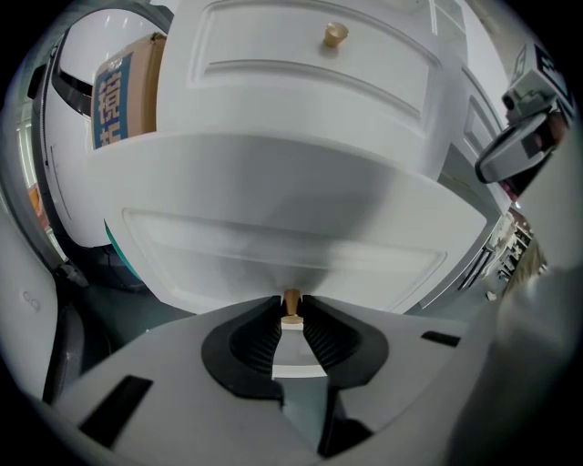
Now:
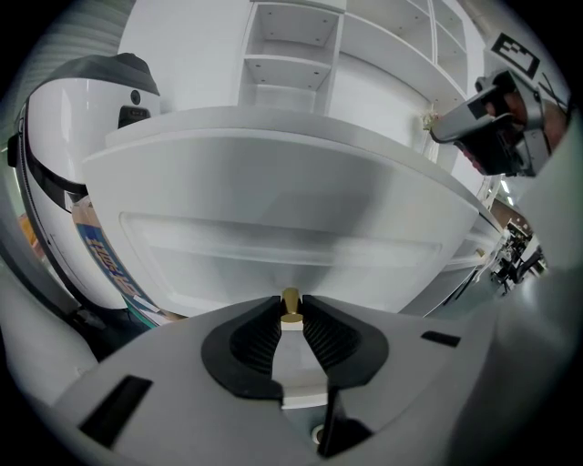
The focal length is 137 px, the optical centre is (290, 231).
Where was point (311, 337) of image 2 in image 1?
on the gripper
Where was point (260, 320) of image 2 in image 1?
on the gripper
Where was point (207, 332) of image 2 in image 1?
on the gripper
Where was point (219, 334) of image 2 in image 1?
on the gripper
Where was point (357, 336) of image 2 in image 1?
on the gripper
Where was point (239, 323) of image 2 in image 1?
on the gripper
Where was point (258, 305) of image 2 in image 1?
on the gripper
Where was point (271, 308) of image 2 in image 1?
on the gripper
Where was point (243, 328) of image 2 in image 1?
on the gripper
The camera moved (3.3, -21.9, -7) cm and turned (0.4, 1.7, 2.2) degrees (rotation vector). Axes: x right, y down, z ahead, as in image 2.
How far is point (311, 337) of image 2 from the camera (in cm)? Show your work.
In image 1: it moves with the camera, so can't triangulate
Estimated depth ≈ 9.7 cm
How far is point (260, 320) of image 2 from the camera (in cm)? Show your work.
In image 1: it moves with the camera, so can't triangulate
Estimated depth ≈ 7.9 cm
